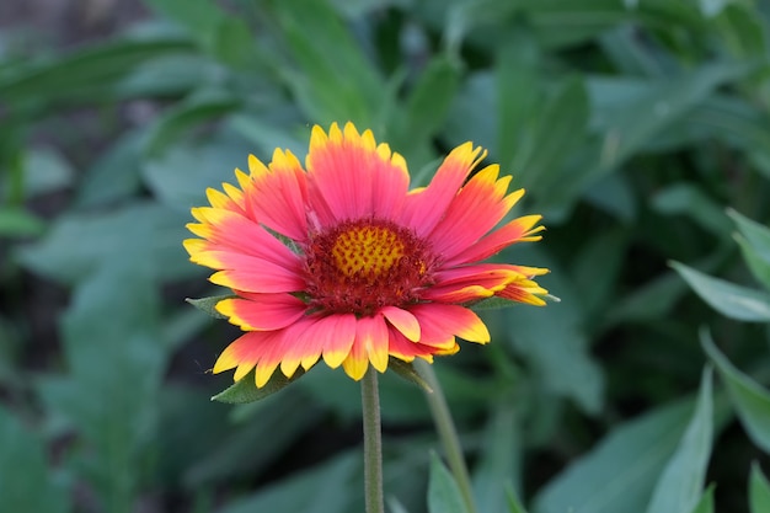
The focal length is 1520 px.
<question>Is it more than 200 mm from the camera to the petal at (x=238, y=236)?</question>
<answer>Yes</answer>
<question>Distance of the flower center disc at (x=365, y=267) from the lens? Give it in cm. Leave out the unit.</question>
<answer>30.8</answer>
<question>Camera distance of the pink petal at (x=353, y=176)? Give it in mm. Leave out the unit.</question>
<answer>316</answer>
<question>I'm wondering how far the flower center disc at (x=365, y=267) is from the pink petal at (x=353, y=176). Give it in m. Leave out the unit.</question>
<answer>0.021</answer>
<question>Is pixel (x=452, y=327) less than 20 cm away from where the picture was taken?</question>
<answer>No</answer>
